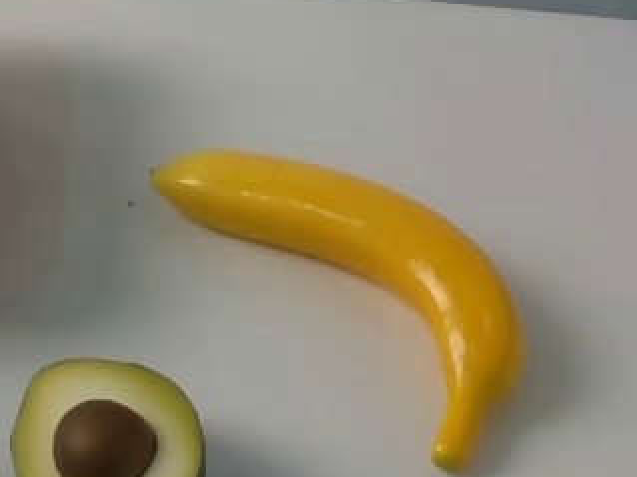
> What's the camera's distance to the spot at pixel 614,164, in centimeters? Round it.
59 cm
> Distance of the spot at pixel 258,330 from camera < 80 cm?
yep
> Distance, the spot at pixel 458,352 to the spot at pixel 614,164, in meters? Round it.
0.17 m
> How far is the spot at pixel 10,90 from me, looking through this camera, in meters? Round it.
0.60 m
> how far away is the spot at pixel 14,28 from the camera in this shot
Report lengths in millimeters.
642 mm
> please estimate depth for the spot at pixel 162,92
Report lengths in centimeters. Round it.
61 cm
